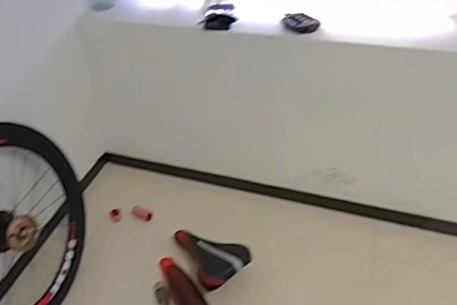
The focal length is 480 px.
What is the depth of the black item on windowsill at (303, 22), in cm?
127.5
